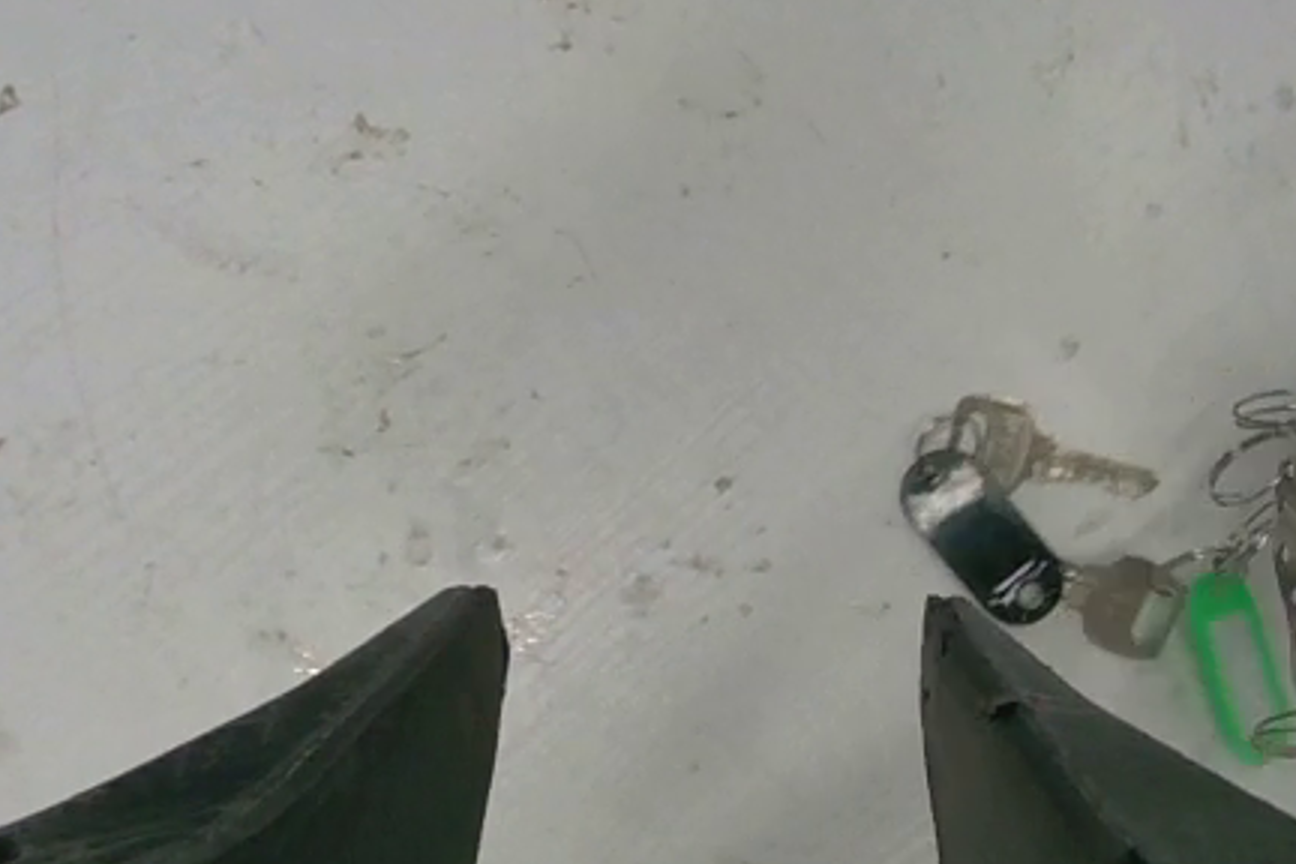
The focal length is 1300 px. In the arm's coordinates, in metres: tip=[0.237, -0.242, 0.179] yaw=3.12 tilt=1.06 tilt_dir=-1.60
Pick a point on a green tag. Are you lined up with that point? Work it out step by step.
Green tag: at (1222, 601)
Where the gripper would land if lowered vertically: (720, 658)
Offset right in the image ≈ 0.125 m
Offset up in the image ≈ 0.015 m
Image right, in the arm's axes = (cos(yaw), sin(yaw)) = (cos(3.12), sin(3.12)) = (-1.000, 0.022)
Image up, in the arm's axes = (-sin(yaw), cos(yaw)) = (-0.022, -1.000)
Move = offset right · image right + offset up · image up = 0.125 · (-1.000, 0.022) + 0.015 · (-0.022, -1.000) = (-0.125, -0.012) m
Goal = tip + move = (0.237, -0.242) + (-0.125, -0.012) = (0.112, -0.254) m
Distance to move = √((-0.125)² + (-0.012)²) = 0.126 m
Lined up (within 0.02 m)? 0.126 ≥ 0.02, so no
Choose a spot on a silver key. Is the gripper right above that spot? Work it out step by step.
Silver key: at (1126, 601)
Where the gripper would land if lowered vertically: (720, 658)
Offset right in the image ≈ 0.101 m
Offset up in the image ≈ 0.015 m
Image right, in the arm's axes = (cos(yaw), sin(yaw)) = (cos(3.12), sin(3.12)) = (-1.000, 0.022)
Image up, in the arm's axes = (-sin(yaw), cos(yaw)) = (-0.022, -1.000)
Move = offset right · image right + offset up · image up = 0.101 · (-1.000, 0.022) + 0.015 · (-0.022, -1.000) = (-0.101, -0.013) m
Goal = tip + move = (0.237, -0.242) + (-0.101, -0.013) = (0.136, -0.255) m
Distance to move = √((-0.101)² + (-0.013)²) = 0.102 m
Lined up (within 0.02 m)? 0.102 ≥ 0.02, so no
